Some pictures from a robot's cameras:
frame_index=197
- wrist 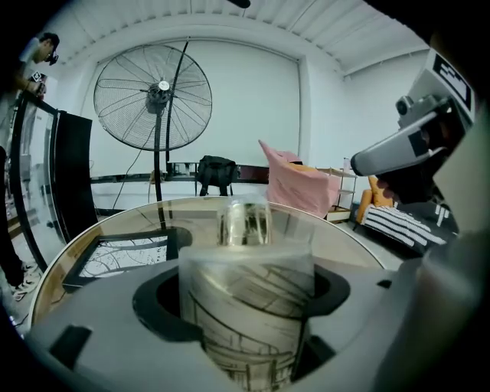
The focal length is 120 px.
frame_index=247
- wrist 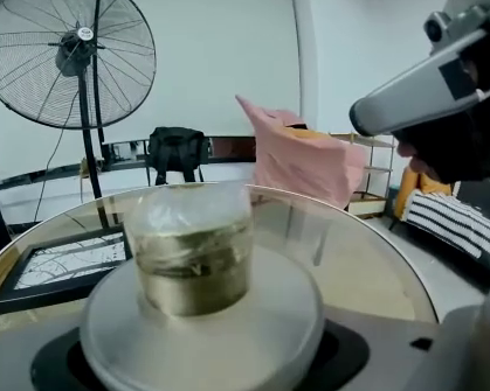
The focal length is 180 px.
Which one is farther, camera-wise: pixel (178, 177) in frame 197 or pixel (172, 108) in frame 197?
pixel (178, 177) in frame 197
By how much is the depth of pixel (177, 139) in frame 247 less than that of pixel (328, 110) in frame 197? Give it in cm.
18 cm
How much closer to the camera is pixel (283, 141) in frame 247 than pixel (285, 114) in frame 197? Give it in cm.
50 cm
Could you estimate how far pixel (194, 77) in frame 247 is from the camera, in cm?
128 cm
